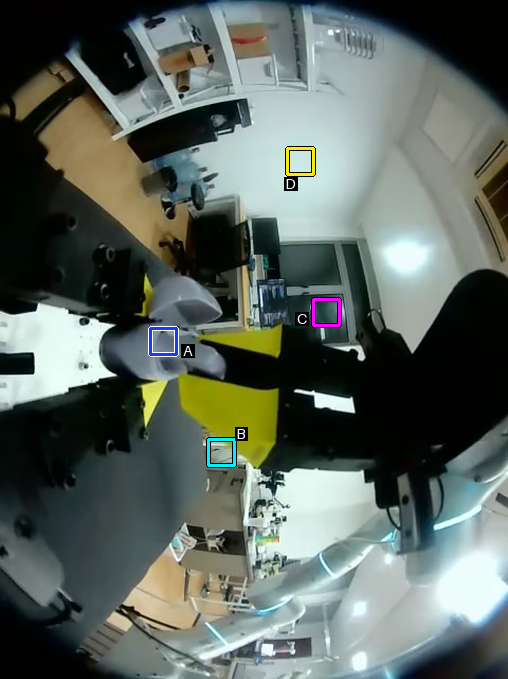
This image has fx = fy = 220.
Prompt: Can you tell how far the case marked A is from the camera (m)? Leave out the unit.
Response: 0.08

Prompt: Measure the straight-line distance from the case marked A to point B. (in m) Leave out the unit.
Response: 2.41

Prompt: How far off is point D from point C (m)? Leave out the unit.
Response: 2.00

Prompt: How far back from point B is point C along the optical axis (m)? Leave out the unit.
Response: 0.74

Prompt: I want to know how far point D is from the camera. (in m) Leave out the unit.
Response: 1.69

